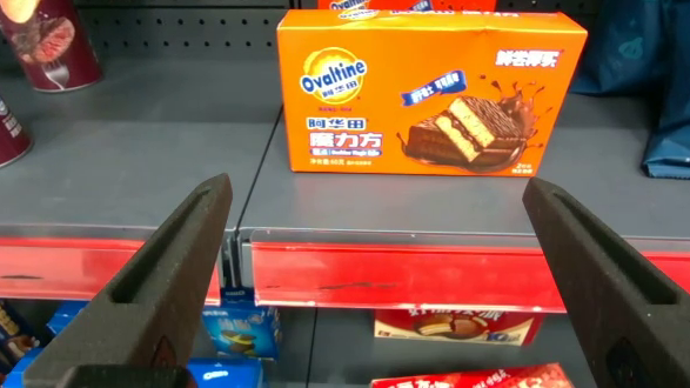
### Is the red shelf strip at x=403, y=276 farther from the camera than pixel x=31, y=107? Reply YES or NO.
NO

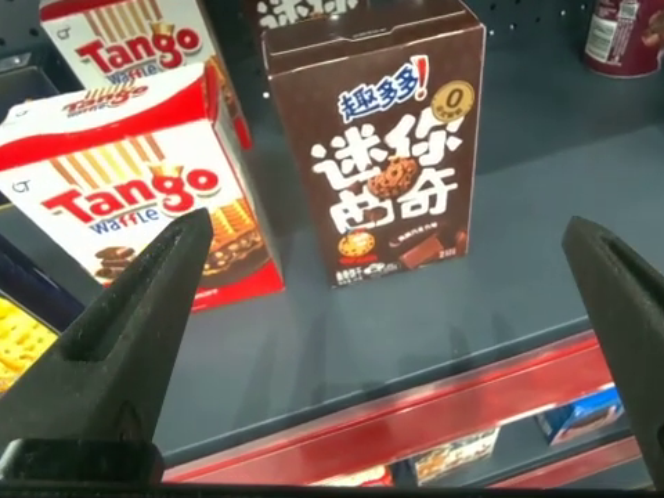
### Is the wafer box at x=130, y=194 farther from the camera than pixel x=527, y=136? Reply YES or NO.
NO

